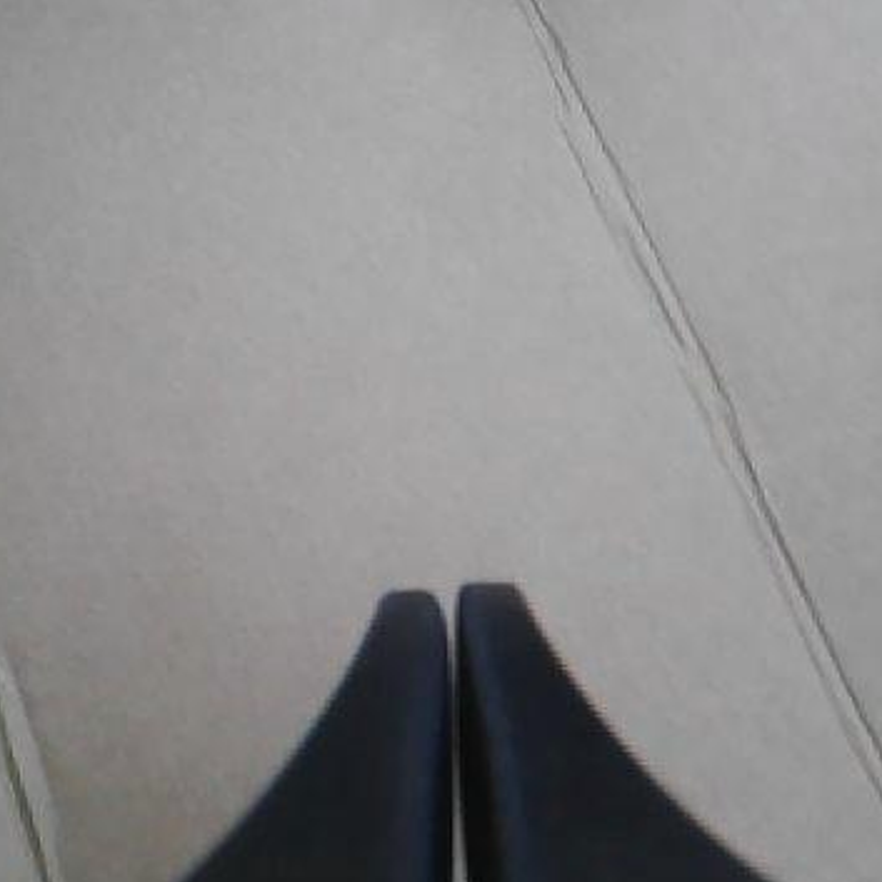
Q: quick check: the box at (273, 318) left or right of the tool tip
A: left
Q: Estimate how much forward motion is left before the fingertips draw even with the box at (273, 318). Answer in millimetres.
A: 177 mm
